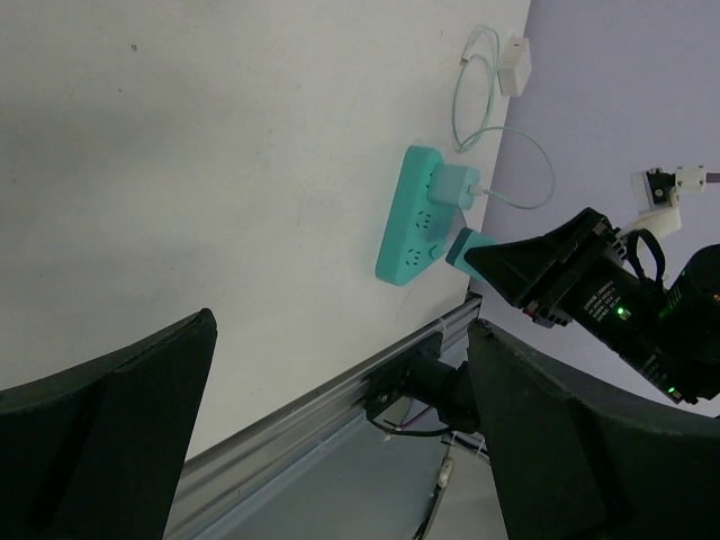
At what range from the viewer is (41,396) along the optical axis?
7.8 cm

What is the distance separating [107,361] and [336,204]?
313 mm

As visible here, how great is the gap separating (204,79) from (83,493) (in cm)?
23.9

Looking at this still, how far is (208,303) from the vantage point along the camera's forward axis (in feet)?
1.015

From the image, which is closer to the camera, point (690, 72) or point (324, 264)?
point (324, 264)

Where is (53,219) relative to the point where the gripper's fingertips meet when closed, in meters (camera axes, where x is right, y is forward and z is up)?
(-0.144, 0.064, 0.044)

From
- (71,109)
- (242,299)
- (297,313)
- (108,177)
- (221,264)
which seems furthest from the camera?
(297,313)

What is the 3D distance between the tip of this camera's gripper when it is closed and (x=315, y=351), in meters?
0.299

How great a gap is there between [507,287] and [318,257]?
17.1cm

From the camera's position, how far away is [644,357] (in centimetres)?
32.0

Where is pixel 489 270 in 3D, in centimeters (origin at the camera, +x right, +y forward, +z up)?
(12.2, 40.7, 0.2)

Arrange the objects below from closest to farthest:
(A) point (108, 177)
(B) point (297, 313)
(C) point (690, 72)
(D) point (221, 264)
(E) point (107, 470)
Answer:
1. (E) point (107, 470)
2. (A) point (108, 177)
3. (D) point (221, 264)
4. (B) point (297, 313)
5. (C) point (690, 72)

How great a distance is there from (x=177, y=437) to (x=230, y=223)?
205 millimetres

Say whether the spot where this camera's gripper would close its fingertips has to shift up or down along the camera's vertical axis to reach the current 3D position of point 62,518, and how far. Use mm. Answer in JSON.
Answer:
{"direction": "down", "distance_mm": 25}

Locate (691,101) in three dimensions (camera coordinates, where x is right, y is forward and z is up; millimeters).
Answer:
(479, 626, 246)

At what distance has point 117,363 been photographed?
9.7cm

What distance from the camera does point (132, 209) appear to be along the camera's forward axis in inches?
9.64

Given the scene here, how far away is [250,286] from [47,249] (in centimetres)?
14.4

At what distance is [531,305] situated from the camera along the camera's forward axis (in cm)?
36.5

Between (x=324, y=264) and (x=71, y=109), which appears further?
(x=324, y=264)

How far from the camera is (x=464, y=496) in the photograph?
1.051 meters

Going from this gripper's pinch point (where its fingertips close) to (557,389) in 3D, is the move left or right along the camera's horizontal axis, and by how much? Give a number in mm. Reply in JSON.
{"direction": "right", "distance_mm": 45}

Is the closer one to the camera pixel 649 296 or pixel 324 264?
pixel 649 296

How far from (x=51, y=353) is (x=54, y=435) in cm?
19.5

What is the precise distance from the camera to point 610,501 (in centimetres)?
6.5

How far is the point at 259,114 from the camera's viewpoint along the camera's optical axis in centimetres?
29.8

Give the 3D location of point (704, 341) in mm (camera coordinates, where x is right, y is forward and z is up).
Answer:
(223, 280, -44)
